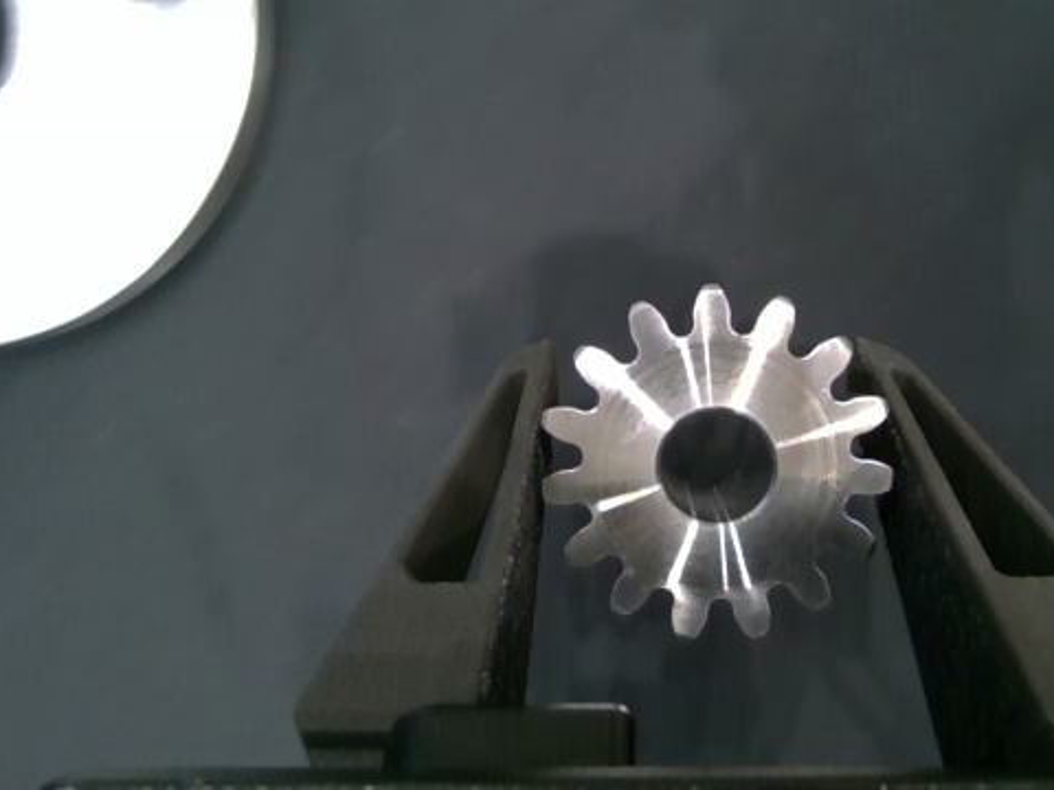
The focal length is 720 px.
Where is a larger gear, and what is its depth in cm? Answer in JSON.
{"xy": [716, 551], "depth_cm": 9.7}
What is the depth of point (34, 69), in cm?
14.5
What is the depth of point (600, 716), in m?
0.06
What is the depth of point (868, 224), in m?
0.16
